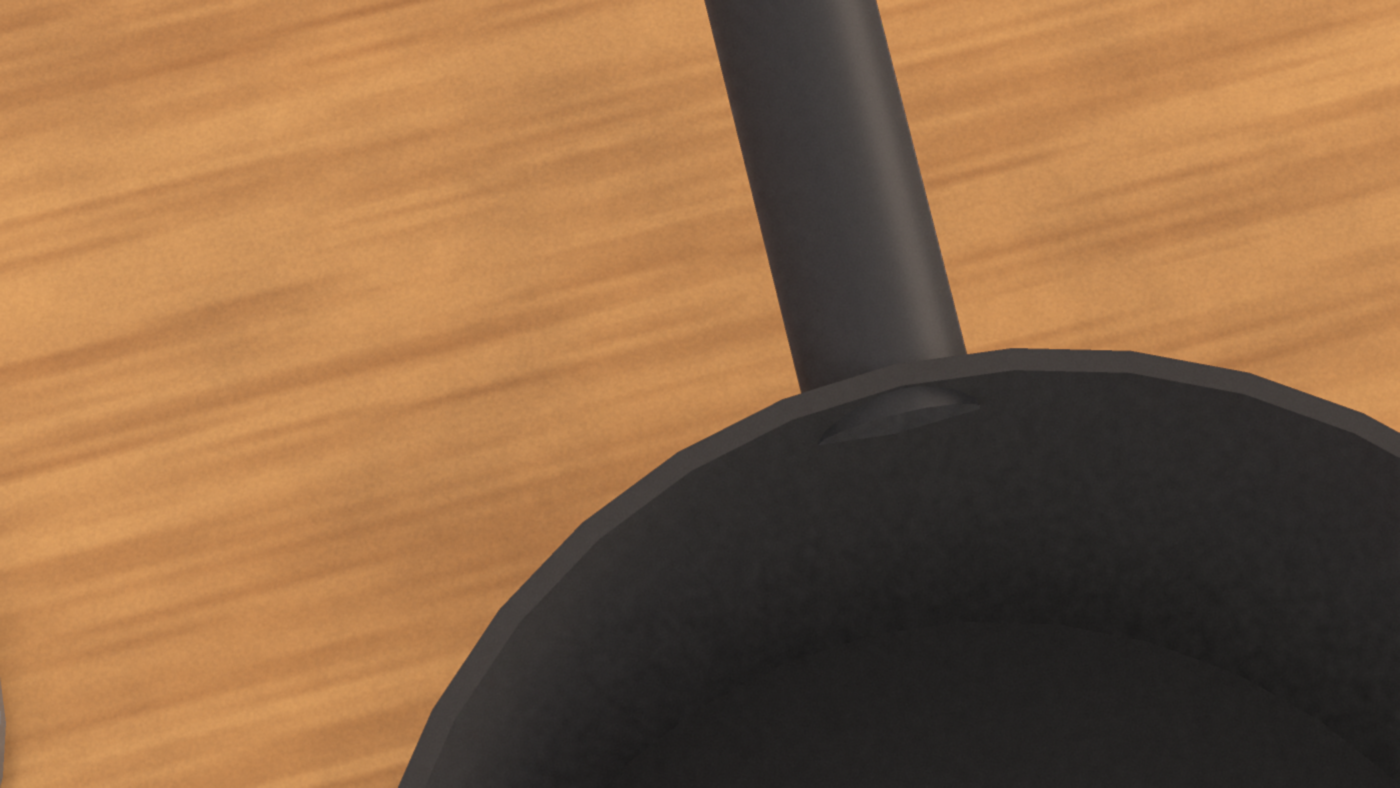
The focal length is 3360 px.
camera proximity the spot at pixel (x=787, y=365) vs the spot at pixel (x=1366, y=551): the spot at pixel (x=1366, y=551)
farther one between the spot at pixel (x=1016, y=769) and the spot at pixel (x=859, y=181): the spot at pixel (x=1016, y=769)
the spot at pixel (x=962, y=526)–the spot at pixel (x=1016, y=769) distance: 1.9 inches
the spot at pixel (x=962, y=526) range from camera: 18.3 inches
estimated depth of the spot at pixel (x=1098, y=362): 16.5 inches
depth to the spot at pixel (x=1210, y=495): 17.6 inches
